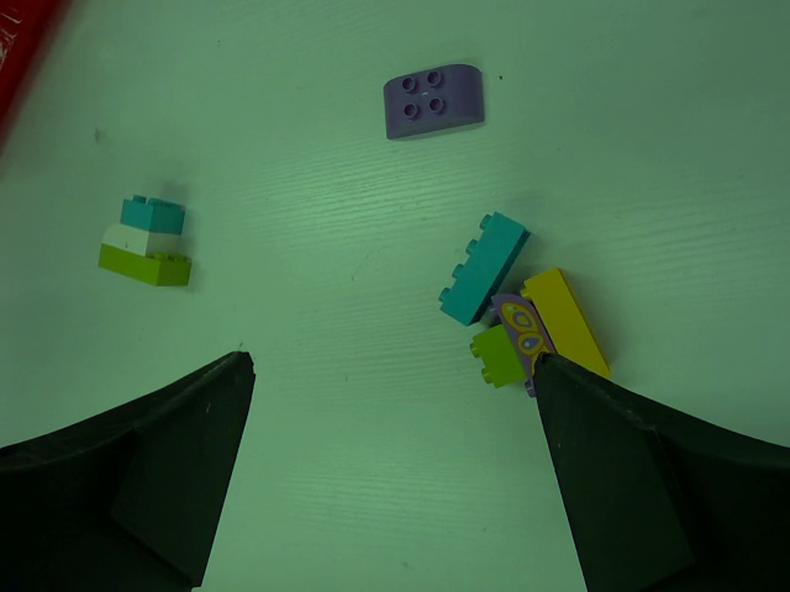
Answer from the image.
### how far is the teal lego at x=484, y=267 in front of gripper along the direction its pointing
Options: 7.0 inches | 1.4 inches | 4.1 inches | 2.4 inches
4.1 inches

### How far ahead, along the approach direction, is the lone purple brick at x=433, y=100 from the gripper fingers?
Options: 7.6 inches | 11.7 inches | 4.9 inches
7.6 inches

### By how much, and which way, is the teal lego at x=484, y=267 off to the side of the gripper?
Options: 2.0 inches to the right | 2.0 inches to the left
2.0 inches to the right

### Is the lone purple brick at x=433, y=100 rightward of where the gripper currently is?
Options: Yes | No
Yes

